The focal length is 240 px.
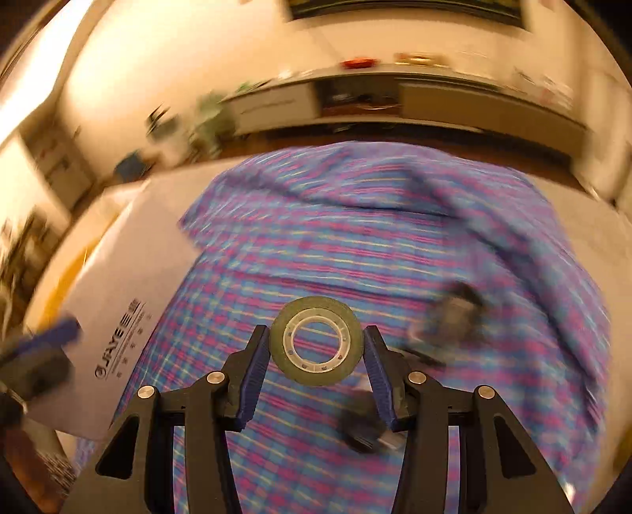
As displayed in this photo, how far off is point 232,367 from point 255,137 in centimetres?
202.6

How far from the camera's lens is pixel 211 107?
5.045 feet

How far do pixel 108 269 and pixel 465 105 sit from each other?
1391 mm

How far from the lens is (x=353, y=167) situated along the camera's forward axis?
0.31 meters

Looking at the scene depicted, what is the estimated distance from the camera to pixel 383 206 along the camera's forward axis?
0.25 meters

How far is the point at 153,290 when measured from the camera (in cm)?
23.3

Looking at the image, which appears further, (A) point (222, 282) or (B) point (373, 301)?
(A) point (222, 282)

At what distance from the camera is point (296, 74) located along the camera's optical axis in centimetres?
117.1

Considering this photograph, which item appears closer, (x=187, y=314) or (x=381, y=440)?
(x=381, y=440)

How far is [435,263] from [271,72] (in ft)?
5.88

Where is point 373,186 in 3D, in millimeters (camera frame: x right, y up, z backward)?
(66, 92, -261)

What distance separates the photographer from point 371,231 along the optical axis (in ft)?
0.81

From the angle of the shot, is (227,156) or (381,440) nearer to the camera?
(381,440)

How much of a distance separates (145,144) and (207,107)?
136.4cm

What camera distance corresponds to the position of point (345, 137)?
1.37 metres

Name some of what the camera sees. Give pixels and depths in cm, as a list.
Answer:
- plaid cloth [395, 245]: 23.1 cm
- tape roll [316, 340]: 19.5 cm

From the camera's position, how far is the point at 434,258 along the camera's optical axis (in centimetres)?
21.3

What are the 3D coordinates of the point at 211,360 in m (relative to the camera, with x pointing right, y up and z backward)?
(-0.099, -0.087, -0.203)
